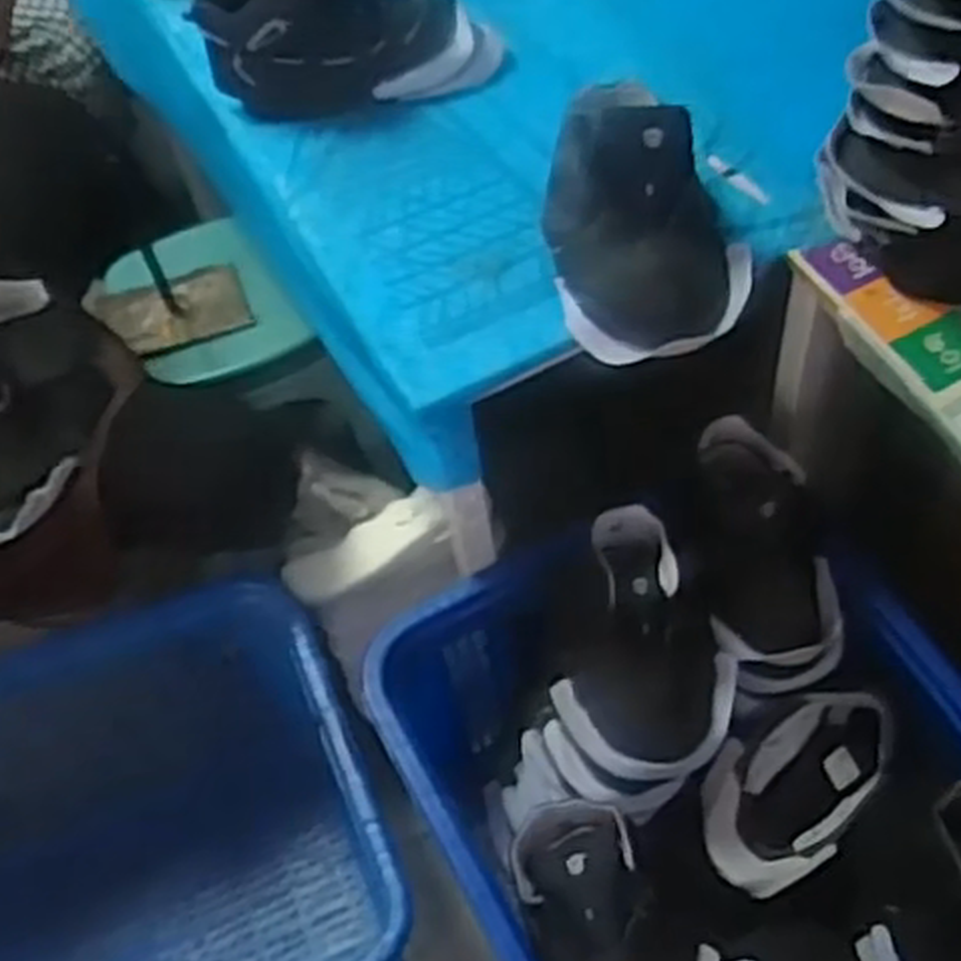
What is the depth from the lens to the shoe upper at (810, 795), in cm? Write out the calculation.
Opposite edges: (866, 691), (734, 888)
Real span across the line of sight: about 28.9 cm
Span in pixels = sqrt((866 - 734)^2 + (888 - 691)^2) = 237 px
Focal length: about 1190 px
Depth = focal length * real span / span in pixels = 1190 * 28.9 / 237 = 145.1 cm
